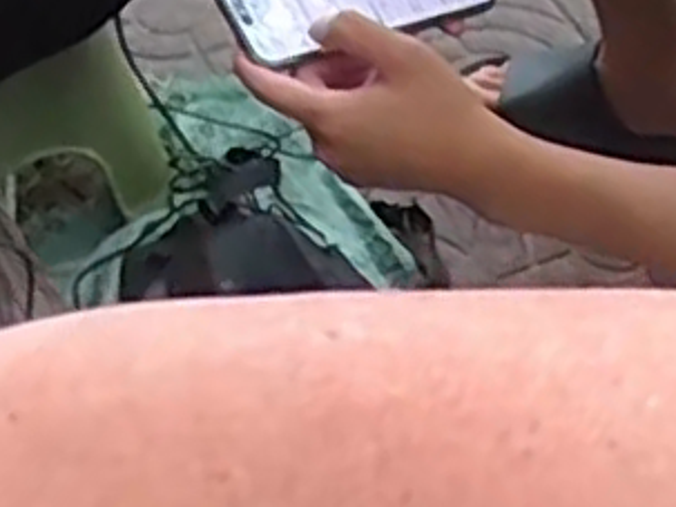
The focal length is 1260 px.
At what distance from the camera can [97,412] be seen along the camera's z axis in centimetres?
16.1

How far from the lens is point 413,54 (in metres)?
0.664

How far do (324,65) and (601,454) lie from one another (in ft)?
1.822

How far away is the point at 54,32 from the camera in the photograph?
3.419 ft

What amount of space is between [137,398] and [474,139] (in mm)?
517

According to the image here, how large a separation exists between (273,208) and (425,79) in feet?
1.500

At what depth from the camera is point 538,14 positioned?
130.7cm

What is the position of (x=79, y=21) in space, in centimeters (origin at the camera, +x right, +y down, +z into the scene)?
(-20.5, -18.5, 104.7)

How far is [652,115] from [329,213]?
30.0cm

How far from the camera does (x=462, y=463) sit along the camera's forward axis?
14.0cm

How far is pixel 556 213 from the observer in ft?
2.186

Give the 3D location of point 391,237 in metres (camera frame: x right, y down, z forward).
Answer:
(0.046, -0.013, 1.081)

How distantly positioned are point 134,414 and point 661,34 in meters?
0.964

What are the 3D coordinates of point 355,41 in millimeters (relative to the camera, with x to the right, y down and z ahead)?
(10, -111, 670)

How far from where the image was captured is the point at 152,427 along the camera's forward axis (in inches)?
6.21

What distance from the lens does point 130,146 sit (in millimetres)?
1098

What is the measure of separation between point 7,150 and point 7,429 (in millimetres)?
909

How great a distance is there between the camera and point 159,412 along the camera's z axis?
158mm
